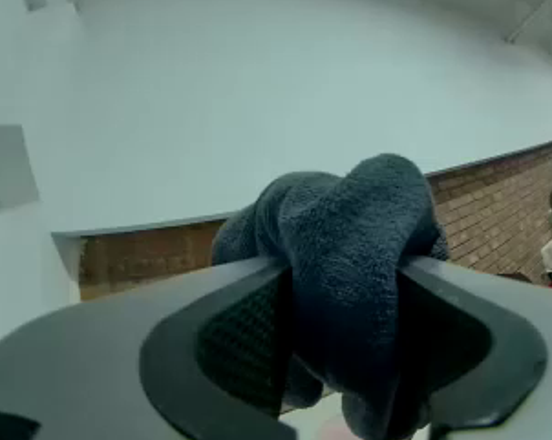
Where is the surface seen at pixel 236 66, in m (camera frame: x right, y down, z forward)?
(-0.184, -0.613, 1.020)

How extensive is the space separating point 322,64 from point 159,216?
93.8cm

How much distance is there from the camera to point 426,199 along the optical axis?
96mm

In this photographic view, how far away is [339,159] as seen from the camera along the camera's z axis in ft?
3.338

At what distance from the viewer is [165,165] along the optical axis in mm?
879

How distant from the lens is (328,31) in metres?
1.191

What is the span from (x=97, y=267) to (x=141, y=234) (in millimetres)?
184

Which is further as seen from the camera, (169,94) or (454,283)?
(169,94)

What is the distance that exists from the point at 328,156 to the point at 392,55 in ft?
2.756

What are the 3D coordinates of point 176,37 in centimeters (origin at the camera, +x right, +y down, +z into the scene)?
(-46.0, -73.2, 98.9)

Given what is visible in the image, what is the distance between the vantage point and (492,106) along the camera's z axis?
136.2 centimetres

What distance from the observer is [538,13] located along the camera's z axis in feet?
5.170

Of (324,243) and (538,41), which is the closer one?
(324,243)

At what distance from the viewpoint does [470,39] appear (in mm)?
1570

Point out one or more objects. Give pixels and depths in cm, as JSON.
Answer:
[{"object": "cloth", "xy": [357, 209], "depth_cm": 9.4}]

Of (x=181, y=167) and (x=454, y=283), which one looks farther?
(x=181, y=167)

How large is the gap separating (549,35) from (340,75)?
3.744 meters

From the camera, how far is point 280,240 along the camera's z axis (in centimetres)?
11.0
